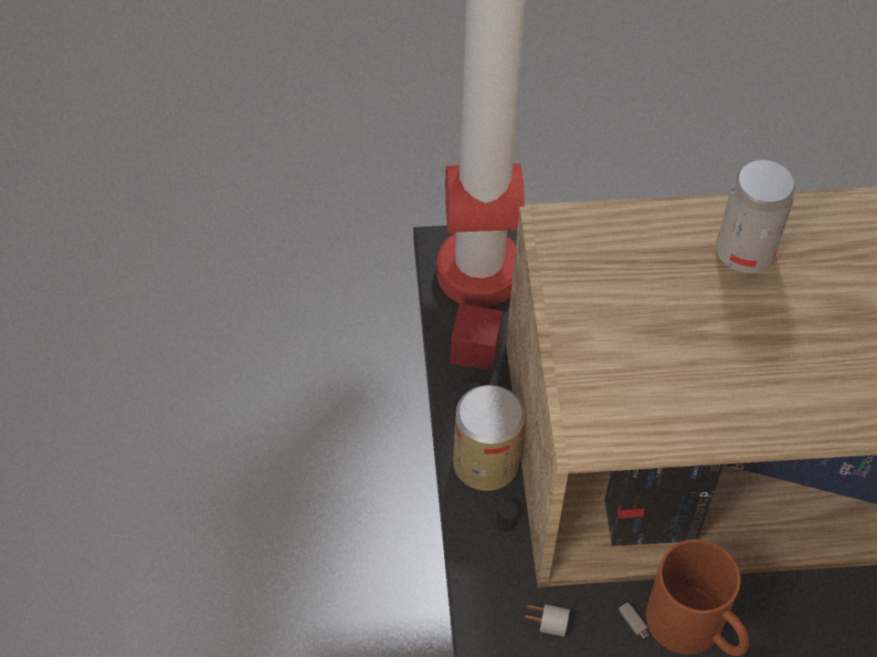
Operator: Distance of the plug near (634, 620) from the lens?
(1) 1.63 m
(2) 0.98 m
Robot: 1
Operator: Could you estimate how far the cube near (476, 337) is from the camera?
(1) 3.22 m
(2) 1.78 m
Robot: 2
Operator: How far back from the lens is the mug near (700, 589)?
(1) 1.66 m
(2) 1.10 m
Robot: 1
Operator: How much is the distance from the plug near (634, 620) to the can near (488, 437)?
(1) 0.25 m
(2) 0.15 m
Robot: 1
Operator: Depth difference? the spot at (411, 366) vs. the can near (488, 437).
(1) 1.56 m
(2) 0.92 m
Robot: 2
